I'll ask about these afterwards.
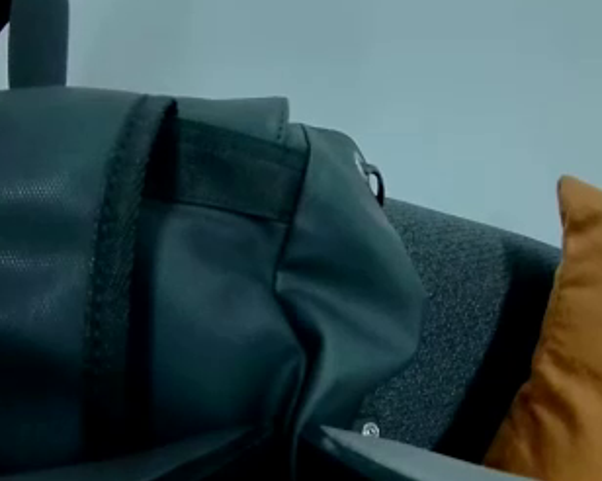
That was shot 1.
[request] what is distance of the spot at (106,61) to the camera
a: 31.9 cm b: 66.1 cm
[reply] a
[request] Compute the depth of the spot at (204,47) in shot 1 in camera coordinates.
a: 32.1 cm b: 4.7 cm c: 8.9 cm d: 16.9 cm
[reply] a
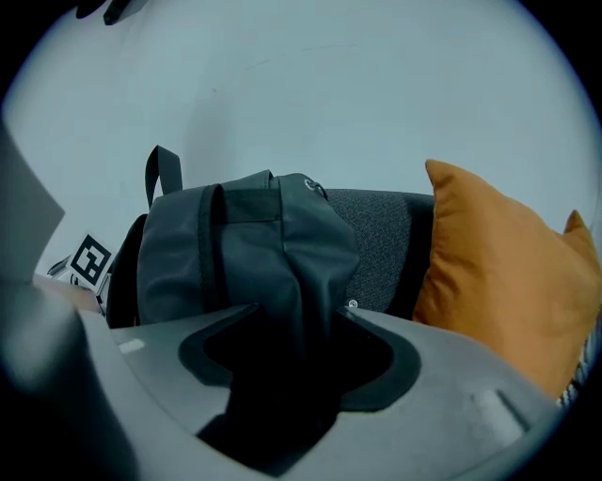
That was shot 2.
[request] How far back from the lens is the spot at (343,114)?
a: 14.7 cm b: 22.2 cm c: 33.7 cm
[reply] b
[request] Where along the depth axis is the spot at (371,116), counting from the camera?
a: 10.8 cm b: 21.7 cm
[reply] b
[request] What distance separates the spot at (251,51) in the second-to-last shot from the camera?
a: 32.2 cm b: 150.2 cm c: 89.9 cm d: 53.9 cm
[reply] a
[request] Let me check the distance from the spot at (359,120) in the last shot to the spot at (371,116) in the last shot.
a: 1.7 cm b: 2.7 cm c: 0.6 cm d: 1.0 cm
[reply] b
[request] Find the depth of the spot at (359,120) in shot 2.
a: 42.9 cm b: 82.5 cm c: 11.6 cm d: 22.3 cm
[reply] d
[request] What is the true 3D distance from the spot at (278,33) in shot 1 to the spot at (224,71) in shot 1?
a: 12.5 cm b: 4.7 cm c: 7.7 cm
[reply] c
